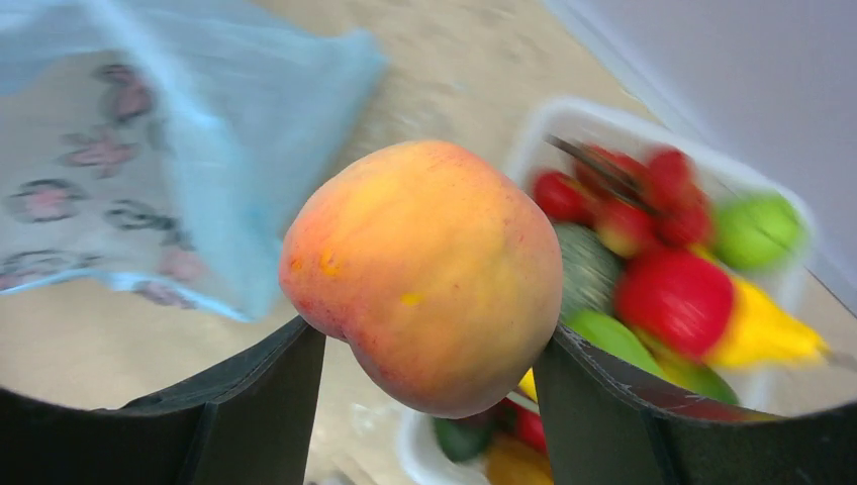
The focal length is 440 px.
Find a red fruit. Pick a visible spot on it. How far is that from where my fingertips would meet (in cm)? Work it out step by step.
Where the fingertips would meet: pixel (431, 326), depth: about 14.8 cm
Red fruit: pixel (673, 297), depth: about 29.4 cm
Ahead = object depth - fingertip depth = 29.4 - 14.8 = 14.6 cm
Right of the fingertips: about 16.2 cm
Down from the fingertips: about 0.7 cm
Distance = sqrt(ahead^2 + right^2 + down^2) = sqrt(14.6^2 + 16.2^2 + 0.7^2) = 21.8 cm
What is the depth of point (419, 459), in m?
0.34
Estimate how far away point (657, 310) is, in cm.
29.8
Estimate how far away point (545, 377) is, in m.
0.14
